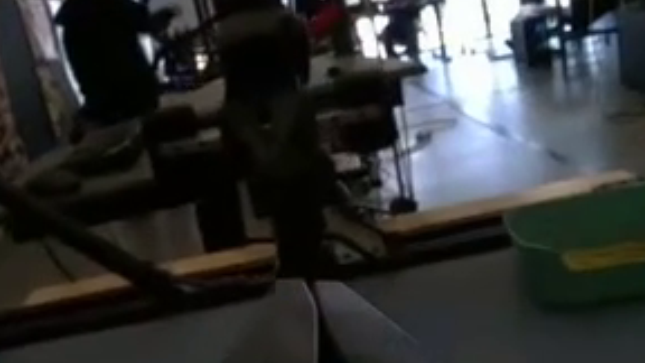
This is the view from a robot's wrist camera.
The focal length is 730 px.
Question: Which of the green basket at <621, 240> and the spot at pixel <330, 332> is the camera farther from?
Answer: the green basket at <621, 240>

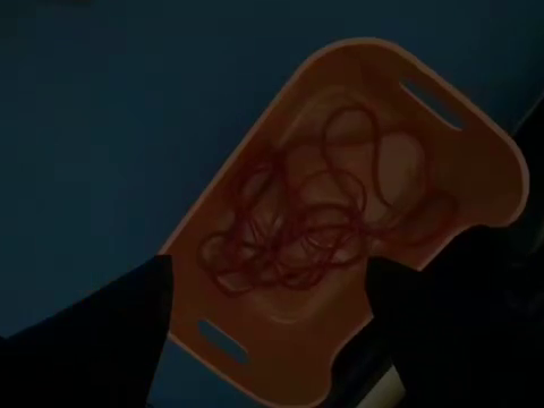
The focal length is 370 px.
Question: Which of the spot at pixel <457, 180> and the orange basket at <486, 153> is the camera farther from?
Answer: the spot at pixel <457, 180>

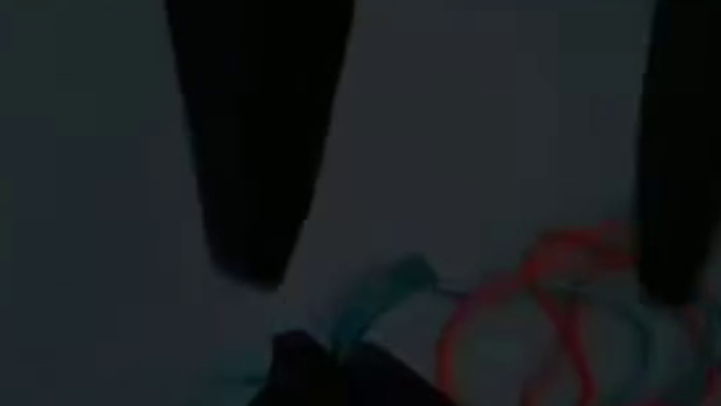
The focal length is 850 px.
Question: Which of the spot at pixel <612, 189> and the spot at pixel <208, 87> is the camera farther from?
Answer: the spot at pixel <612, 189>

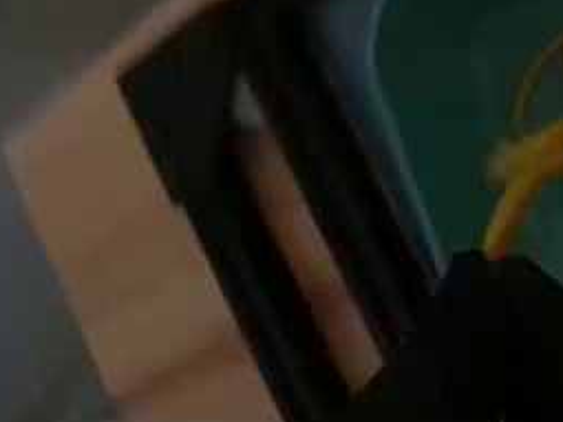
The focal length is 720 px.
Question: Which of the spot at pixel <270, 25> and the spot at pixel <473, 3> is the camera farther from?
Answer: the spot at pixel <270, 25>

